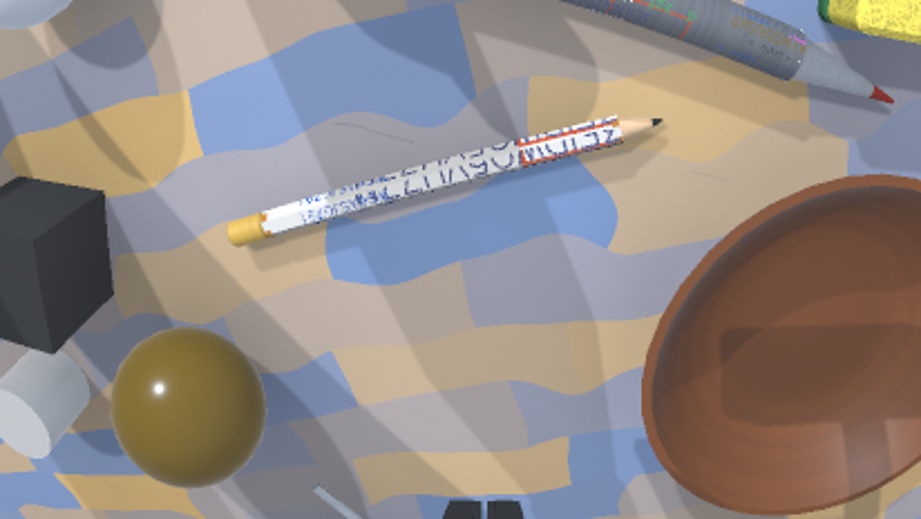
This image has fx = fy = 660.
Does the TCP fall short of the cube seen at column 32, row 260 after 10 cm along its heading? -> no
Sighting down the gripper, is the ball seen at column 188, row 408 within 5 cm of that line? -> no
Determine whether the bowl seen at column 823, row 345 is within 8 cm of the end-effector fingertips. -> no
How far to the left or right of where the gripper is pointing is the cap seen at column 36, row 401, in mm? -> left: 164
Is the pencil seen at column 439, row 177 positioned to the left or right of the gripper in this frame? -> left
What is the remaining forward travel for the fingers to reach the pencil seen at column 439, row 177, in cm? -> 8.5
